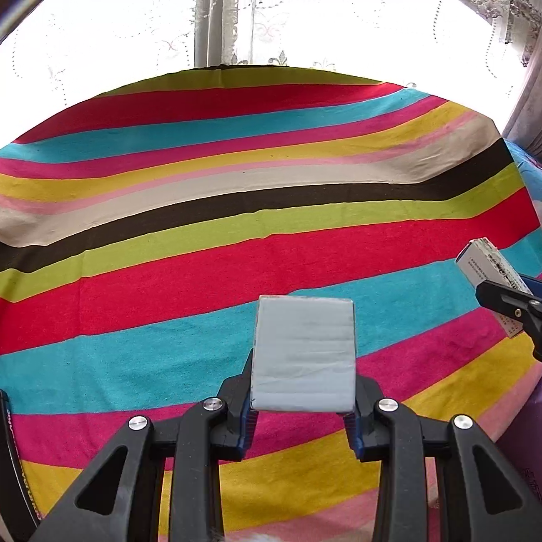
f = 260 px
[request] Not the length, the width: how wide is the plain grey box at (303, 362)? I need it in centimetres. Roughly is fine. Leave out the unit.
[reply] 3
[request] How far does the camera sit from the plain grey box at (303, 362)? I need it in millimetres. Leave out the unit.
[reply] 78
